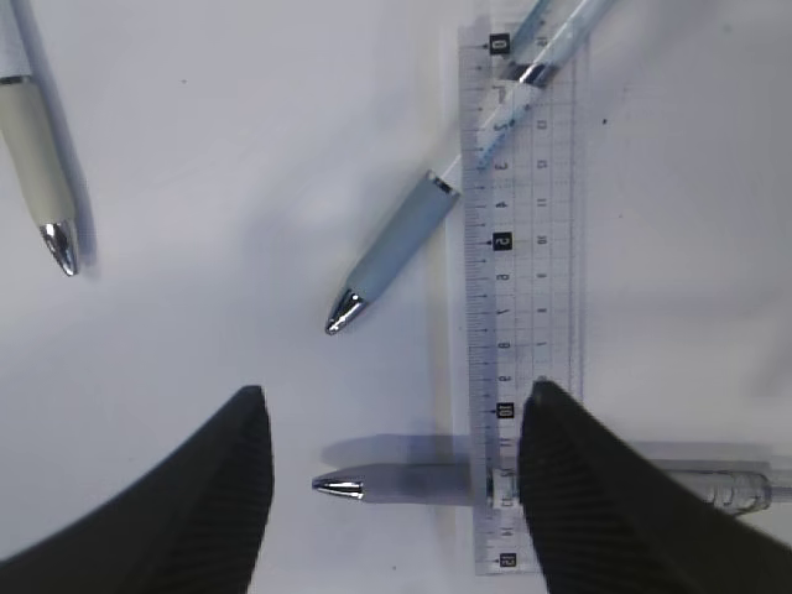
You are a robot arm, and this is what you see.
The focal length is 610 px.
Only counting the approach direction, the blue pen at [404, 241] is forward of the fingertip plane by 5.8 cm.
Only counting the approach direction, the grey pen at [416, 483] is forward of the fingertip plane by 4.5 cm.
Only counting the approach direction, the cream pen at [36, 147] is forward of the fingertip plane by 7.0 cm.
